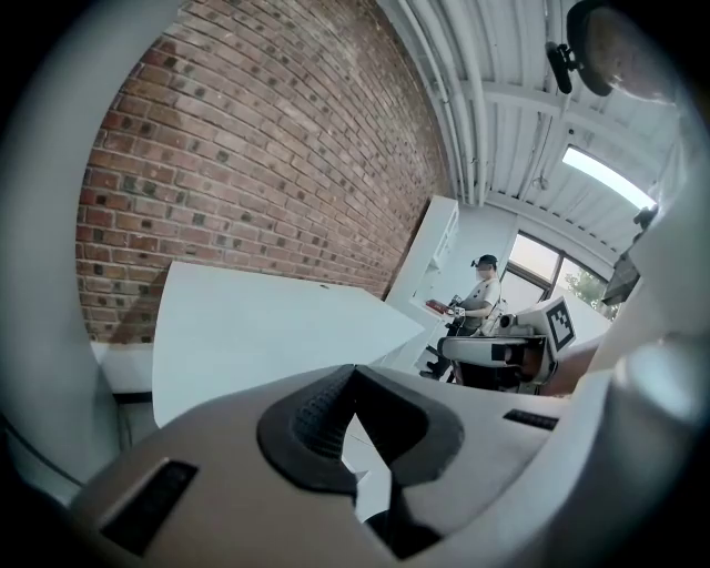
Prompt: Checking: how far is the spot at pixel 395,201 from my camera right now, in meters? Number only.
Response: 1.265

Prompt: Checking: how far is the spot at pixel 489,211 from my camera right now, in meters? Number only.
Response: 2.256

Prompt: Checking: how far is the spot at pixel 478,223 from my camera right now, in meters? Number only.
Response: 2.350

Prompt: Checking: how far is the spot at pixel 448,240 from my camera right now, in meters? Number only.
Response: 1.818

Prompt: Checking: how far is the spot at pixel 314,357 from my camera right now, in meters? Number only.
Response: 0.386

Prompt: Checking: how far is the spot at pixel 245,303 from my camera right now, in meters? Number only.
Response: 0.462

